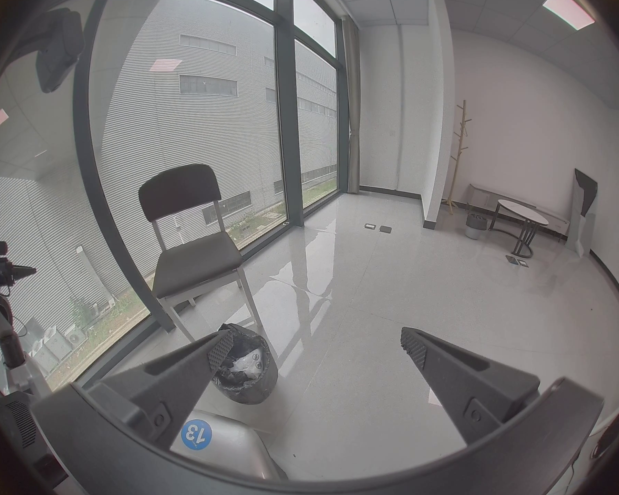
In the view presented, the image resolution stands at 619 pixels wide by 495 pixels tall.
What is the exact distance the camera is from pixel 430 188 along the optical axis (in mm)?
1730

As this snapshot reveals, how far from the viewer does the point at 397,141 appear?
2349mm

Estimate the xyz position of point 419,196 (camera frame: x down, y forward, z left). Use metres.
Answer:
(-0.848, 2.583, -1.825)

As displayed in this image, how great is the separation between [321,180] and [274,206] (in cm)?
101.7

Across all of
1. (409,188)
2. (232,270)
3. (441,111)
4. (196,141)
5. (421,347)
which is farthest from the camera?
(409,188)

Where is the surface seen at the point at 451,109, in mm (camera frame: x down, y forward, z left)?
(-1244, 1056, -1271)

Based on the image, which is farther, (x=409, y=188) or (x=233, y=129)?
(x=409, y=188)

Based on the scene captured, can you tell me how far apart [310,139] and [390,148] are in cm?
143.5

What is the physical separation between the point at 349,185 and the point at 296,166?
1.505 m

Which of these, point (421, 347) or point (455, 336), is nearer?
point (421, 347)

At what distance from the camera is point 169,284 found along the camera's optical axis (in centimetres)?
52.8

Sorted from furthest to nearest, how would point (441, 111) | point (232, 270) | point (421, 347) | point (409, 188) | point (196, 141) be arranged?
point (409, 188) > point (441, 111) > point (196, 141) > point (232, 270) > point (421, 347)

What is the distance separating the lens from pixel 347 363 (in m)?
0.689

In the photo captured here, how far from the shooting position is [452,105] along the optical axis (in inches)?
40.61

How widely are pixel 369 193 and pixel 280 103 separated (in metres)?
2.133

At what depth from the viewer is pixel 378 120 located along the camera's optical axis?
2316mm

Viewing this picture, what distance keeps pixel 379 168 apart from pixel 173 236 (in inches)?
116.82

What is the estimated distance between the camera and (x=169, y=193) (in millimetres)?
679

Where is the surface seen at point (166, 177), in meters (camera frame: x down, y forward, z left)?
(-0.314, 0.651, 0.657)

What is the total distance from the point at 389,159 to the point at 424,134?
0.684m

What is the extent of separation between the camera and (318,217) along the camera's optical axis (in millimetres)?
2083

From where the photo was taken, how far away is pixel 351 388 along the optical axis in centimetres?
59.6

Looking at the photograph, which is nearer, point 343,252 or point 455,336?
point 455,336
